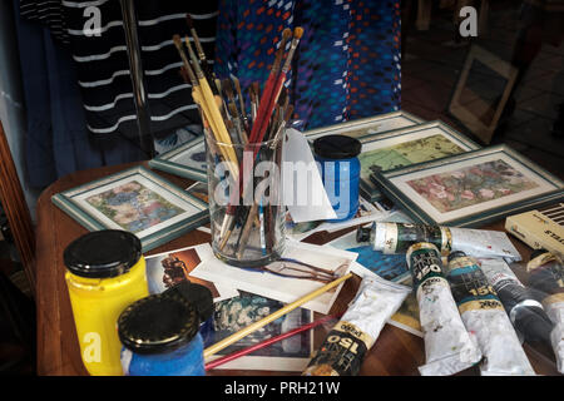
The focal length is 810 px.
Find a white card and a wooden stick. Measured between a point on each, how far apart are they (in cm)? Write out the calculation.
White card: at (302, 181), depth ~ 99.8 cm
Wooden stick: at (272, 317), depth ~ 86.1 cm
Offset in the image plane ~ 15.3 cm
Depth offset = 99.8 - 86.1 = 13.7 cm
Distance = sqrt(offset in the image plane**2 + depth offset**2) = sqrt(15.3**2 + 13.7**2) = 20.5 cm
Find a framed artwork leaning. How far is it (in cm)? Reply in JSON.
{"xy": [134, 206], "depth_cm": 105.4}
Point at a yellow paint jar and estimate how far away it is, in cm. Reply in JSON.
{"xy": [103, 293], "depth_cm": 76.6}
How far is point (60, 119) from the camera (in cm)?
141.3
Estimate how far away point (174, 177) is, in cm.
114.0
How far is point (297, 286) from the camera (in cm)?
91.8
